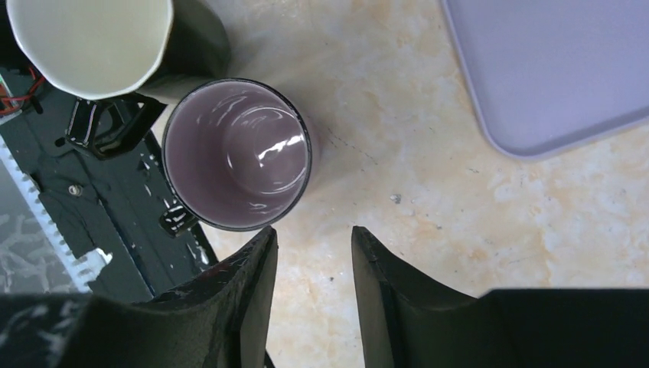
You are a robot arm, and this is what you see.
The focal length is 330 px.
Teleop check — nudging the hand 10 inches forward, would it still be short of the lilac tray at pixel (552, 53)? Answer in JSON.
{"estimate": false}
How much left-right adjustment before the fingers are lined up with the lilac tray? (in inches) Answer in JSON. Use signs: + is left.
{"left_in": -6.9}
